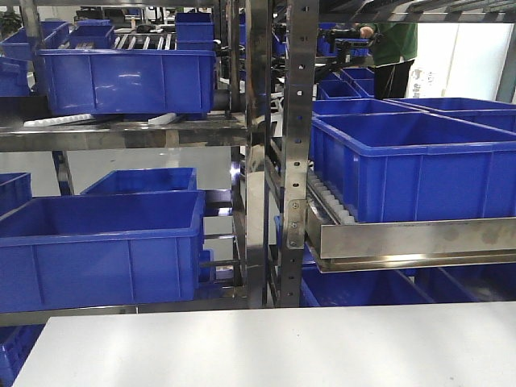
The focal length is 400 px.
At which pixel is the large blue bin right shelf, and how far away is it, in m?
(401, 164), 0.748 m
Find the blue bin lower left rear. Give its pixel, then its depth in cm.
(143, 180), 156.7 cm
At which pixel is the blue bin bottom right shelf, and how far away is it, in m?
(448, 284), 1.290 m
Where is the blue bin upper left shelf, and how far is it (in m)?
(110, 82), 1.111 m
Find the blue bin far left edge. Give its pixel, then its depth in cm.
(15, 186), 139.1 cm
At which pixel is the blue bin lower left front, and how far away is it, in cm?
(71, 251), 84.1 cm
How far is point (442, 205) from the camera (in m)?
0.781
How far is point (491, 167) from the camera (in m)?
0.756
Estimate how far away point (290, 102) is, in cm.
77.1
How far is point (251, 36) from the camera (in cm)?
69.5
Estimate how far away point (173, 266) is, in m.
0.867
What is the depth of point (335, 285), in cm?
140.3
